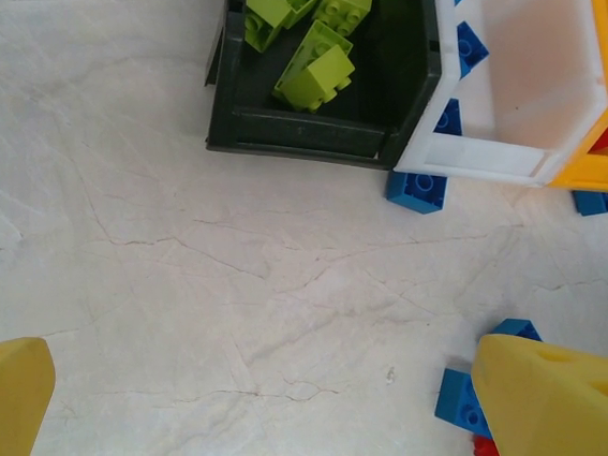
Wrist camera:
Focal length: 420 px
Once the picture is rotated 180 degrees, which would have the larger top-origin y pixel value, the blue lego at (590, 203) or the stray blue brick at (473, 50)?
The stray blue brick
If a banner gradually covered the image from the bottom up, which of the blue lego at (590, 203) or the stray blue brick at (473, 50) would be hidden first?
The blue lego
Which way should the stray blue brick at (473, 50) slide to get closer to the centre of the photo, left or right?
Left
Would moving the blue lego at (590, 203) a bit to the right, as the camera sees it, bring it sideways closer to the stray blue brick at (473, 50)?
No
